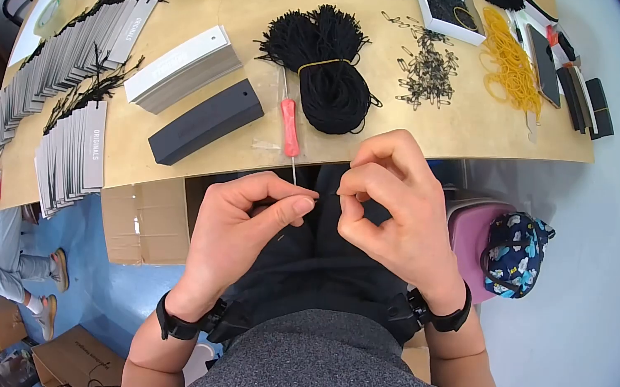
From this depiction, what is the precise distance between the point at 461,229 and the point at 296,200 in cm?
53.9

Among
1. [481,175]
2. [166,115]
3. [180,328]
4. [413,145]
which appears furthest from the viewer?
[481,175]

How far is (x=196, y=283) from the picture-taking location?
183 mm

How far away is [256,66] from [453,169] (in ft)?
3.139

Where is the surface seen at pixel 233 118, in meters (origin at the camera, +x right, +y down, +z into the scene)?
(-0.076, -0.077, 0.242)

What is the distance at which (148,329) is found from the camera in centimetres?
22.1

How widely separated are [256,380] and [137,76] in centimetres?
33.5

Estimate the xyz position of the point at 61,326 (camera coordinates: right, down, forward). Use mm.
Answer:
(-1555, 833, 849)

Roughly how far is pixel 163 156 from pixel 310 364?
26.5 cm

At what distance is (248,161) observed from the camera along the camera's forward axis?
273 mm

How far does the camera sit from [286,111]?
0.269 meters

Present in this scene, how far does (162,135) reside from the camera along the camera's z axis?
231 millimetres

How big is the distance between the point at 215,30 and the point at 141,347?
0.379m

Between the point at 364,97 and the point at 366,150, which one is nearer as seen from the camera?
the point at 366,150

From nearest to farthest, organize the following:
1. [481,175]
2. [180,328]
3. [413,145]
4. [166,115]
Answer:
[413,145] < [180,328] < [166,115] < [481,175]

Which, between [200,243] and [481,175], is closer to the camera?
[200,243]

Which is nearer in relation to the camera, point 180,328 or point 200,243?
point 200,243

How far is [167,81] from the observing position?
0.224 m

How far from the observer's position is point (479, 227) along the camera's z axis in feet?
1.816

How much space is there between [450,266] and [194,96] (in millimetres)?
325

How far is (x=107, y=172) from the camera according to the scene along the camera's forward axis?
0.266 metres

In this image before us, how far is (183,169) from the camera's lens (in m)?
0.271

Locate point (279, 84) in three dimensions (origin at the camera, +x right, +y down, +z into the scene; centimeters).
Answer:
(-3.3, -12.4, 27.0)
